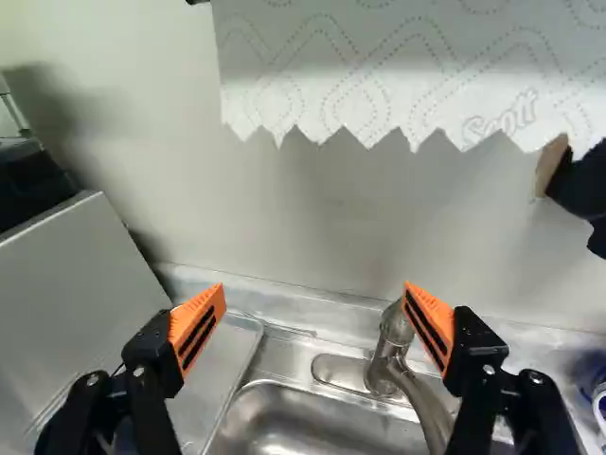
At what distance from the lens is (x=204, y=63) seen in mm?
280

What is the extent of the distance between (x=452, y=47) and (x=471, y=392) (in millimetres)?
142

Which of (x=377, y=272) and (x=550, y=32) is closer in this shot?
(x=550, y=32)

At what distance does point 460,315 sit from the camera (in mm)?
126

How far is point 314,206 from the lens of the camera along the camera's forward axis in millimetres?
362

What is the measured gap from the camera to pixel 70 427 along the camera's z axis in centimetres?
8.1

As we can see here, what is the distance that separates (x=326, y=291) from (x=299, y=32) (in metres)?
0.425

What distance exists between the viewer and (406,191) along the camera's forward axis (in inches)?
12.35

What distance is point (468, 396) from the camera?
0.093 meters

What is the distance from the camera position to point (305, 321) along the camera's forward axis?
19.75 inches

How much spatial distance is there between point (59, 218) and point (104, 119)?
0.175 metres

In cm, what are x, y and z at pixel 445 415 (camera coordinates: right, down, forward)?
(12.6, 16.9, 21.1)

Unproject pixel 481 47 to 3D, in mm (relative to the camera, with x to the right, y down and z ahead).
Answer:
(67, -75, 87)

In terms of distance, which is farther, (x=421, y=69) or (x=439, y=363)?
(x=439, y=363)

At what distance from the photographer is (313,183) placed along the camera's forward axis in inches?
13.34

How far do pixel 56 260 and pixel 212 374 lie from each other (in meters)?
0.314

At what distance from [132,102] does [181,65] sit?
0.113 meters

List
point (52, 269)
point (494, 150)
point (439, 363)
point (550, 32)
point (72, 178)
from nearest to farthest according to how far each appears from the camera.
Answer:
point (550, 32)
point (439, 363)
point (494, 150)
point (52, 269)
point (72, 178)

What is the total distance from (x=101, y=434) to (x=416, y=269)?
0.400m

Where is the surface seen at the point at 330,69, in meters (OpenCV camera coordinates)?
(0.008, -0.076, 0.102)

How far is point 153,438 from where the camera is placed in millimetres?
80

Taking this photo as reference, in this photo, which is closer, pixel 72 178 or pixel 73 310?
pixel 73 310

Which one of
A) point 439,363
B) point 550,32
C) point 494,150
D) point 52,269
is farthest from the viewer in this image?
point 52,269
